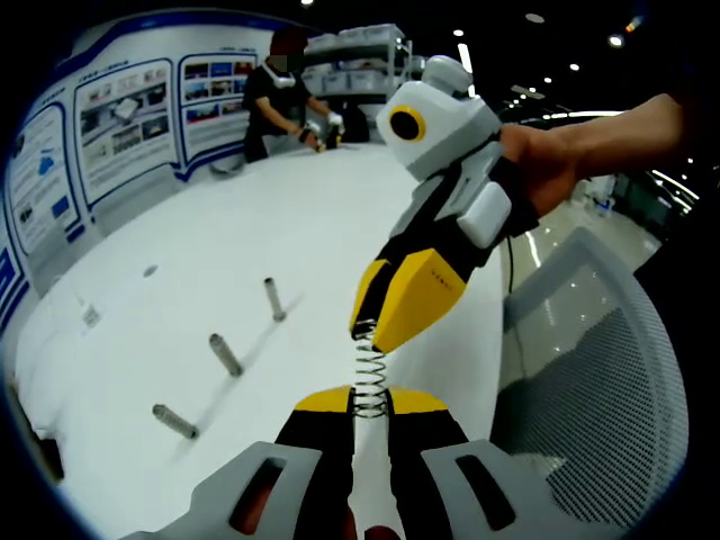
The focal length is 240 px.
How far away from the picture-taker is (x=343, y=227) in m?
0.461

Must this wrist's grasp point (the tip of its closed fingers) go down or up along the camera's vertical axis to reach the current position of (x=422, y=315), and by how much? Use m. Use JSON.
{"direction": "up", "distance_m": 0.041}

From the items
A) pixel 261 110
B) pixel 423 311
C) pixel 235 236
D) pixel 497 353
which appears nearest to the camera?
pixel 423 311

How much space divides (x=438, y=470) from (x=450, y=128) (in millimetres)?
163

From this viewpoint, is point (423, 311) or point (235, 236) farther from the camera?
point (235, 236)

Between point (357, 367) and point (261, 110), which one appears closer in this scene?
point (357, 367)

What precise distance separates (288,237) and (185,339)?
0.856 ft

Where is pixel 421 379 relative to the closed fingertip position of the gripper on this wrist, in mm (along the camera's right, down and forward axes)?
(54, 45, 101)

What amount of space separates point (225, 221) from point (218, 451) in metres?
0.505

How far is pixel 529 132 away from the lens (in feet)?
0.412

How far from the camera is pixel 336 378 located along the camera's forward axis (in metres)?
0.217

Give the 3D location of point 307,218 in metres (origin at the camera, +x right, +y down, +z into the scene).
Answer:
(-0.121, -0.123, 0.497)

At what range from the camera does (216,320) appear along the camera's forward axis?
26.4 cm

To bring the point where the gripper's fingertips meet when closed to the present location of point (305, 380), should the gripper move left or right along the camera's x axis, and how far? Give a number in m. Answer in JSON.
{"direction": "left", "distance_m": 0.060}

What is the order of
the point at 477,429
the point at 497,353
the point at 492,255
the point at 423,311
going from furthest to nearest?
the point at 492,255 > the point at 497,353 > the point at 477,429 > the point at 423,311

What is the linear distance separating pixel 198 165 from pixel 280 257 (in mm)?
2180

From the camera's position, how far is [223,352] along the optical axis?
0.184 meters

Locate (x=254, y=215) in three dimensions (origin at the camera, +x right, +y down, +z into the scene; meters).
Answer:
(-0.260, -0.144, 0.517)

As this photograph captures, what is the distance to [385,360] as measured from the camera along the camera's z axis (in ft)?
0.771

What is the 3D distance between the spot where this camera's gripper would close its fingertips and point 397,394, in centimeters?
2.5

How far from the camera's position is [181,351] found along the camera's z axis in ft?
0.719

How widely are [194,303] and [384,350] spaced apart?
1.029ft

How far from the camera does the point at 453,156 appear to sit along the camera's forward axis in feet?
0.447

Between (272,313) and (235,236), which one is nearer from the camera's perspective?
(272,313)

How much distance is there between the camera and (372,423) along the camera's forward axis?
0.594 ft

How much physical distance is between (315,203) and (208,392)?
19.19 inches

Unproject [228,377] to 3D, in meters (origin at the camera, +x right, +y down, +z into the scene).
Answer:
(-0.141, 0.107, 0.205)
